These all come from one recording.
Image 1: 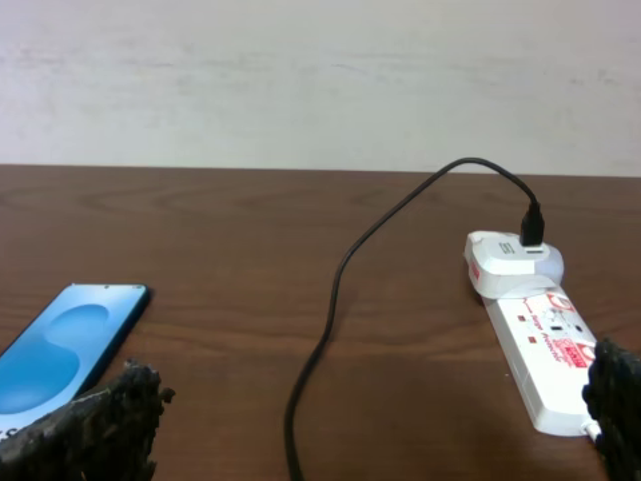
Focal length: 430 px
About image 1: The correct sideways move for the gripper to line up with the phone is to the left.
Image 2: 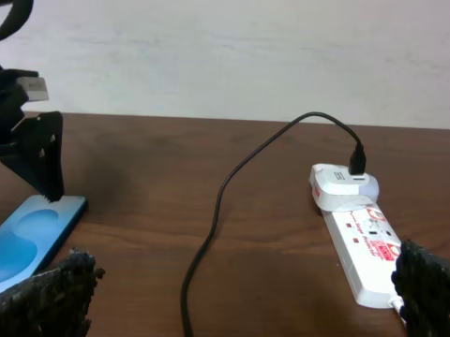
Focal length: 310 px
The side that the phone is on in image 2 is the left.
